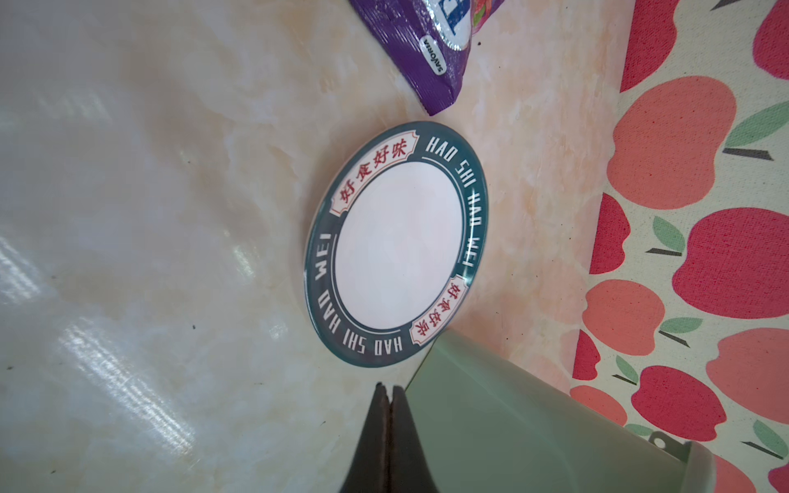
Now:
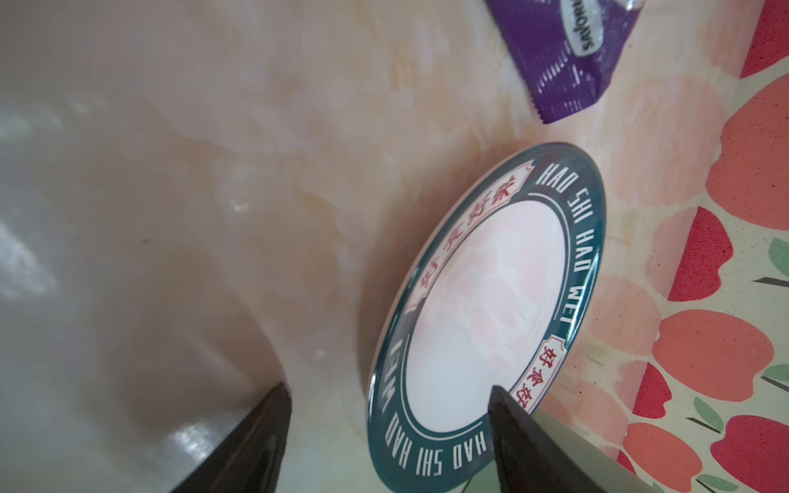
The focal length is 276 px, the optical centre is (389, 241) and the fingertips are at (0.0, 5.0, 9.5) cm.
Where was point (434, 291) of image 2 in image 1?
[357, 216]
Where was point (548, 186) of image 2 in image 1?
[437, 154]
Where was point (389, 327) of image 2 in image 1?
[317, 215]
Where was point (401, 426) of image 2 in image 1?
[332, 303]
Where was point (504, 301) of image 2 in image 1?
[414, 236]
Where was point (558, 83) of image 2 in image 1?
[431, 90]
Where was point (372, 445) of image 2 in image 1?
[309, 297]
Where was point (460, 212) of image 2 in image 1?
[363, 152]
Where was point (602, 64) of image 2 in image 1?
[451, 80]
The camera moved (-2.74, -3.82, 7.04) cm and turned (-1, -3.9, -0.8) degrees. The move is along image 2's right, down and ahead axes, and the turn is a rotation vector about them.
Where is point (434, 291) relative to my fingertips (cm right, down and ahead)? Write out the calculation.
In image 1: (357, 216)
Lens distortion: small
With the camera's turn undone = (357, 216) rotated by (1, 3.9, 0.8) degrees = (376, 211)
Shift in y = 211 − 291 = -80 px
Pixels from centre = 211 − 241 = -30 px
Depth = (focal length × move down − pixels from centre × move ahead) / shift = (276 × (-3.82) − (-30) × 7.04) / (-80) = (-1054.32 − (-211.2)) / (-80) = -843.12 / (-80) = 10.5 cm
Right of the camera = (x − centre x) × depth / focal length = (434 − 389) × 10.5 / 276 = 1.7 cm
Down from the camera = (y − centre y) × depth / focal length = (291 − 241) × 10.5 / 276 = 1.9 cm
From the fingertips = (right, down, depth) − fingertips = (1.7, 1.9, 10.5) − (0.0, 5.0, 9.5) = (1.7, -3.1, 1.0) cm
If I closed now, would that point be between the fingertips? no
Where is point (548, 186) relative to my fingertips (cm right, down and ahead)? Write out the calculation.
In image 1: (437, 154)
Lens distortion: small
With the camera's turn undone = (437, 154) rotated by (1, 3.9, 0.8) degrees = (458, 148)
Shift in x = 458 − 548 = -90 px
Pixels from centre = 458 − 389 = 69 px
Depth = (focal length × move right − pixels from centre × move ahead) / shift = (276 × (-2.74) − 69 × 7.04) / (-90) = (-756.24 − 485.76) / (-90) = -1242 / (-90) = 13.8 cm
Right of the camera ≈ 8.0 cm
Down from the camera ≈ -2.6 cm
From the fingertips = (right, down, depth) − fingertips = (8.0, -2.6, 13.8) − (0.0, 5.0, 9.5) = (8.0, -7.6, 4.3) cm
If I closed now, would that point be between the fingertips? no
